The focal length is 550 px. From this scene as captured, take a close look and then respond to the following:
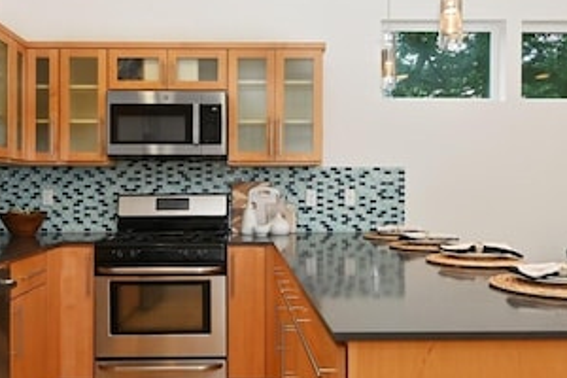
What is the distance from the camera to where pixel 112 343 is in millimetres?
3090

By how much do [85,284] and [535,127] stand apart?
3185 millimetres

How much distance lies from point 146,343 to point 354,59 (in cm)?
231

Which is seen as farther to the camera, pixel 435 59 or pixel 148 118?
pixel 435 59

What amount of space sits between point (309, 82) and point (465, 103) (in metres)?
1.17

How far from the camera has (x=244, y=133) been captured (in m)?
3.55

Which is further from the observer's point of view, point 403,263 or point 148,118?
point 148,118

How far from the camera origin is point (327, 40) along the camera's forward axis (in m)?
3.86

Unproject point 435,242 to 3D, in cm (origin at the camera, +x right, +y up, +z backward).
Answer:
(73, -27, -277)

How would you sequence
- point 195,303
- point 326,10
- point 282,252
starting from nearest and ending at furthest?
point 282,252 < point 195,303 < point 326,10

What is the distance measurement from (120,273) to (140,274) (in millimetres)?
119

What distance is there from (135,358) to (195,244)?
731 millimetres

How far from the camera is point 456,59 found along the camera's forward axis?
160 inches

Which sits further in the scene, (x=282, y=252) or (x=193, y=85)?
(x=193, y=85)

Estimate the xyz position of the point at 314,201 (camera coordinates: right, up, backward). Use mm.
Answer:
(201, -86, -3830)

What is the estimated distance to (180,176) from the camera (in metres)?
3.74

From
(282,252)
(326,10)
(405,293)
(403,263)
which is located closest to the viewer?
(405,293)

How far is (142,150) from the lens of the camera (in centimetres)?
335

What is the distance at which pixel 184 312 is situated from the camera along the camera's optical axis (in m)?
3.15

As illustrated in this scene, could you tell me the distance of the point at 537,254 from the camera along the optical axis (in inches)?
157

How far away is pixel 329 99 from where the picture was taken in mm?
3863

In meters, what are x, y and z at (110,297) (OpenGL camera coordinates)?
(-1.00, -0.62, -3.10)

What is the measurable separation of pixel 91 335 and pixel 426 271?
2.05 m
